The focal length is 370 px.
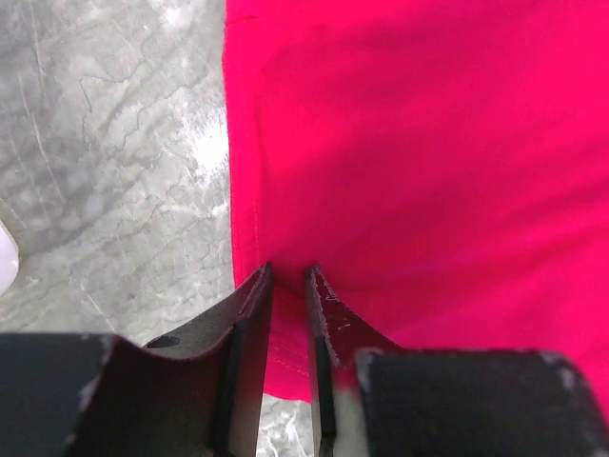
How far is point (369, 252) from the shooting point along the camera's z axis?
0.140m

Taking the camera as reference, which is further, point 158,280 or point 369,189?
point 158,280

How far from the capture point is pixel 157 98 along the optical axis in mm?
136

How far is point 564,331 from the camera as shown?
0.142m

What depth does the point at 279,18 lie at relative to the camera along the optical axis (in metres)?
0.117

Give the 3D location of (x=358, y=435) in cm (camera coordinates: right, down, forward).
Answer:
(0.4, 1.6, 2.9)

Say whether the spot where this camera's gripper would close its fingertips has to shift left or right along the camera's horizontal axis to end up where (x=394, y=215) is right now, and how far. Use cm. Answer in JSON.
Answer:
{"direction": "right", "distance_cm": 3.9}

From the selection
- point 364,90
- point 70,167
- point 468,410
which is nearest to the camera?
point 468,410

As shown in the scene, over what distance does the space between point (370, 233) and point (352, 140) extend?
0.035m

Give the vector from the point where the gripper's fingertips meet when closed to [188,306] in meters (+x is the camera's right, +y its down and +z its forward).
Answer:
(-0.044, 0.015, 0.013)

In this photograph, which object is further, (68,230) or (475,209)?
(68,230)

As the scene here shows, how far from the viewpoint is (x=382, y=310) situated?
0.147 m

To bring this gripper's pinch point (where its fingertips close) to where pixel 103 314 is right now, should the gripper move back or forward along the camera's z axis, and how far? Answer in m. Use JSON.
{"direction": "forward", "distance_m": 0.019}

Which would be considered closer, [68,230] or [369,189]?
[369,189]

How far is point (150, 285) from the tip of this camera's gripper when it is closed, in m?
0.062

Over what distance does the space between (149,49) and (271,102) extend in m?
0.049

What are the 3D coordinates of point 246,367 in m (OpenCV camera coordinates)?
(-0.012, 0.029, 0.080)

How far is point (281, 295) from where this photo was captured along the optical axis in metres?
0.147

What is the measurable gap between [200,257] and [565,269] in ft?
0.459

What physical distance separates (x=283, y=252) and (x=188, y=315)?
0.184 feet

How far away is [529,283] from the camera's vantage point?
0.137 metres

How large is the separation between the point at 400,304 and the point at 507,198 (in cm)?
5.5

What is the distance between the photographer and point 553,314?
140 mm

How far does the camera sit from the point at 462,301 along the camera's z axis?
0.143 metres

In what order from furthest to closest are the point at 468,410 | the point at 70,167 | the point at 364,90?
1. the point at 70,167
2. the point at 364,90
3. the point at 468,410

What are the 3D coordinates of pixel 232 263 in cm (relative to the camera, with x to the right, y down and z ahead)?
(-2.9, 1.3, 15.4)
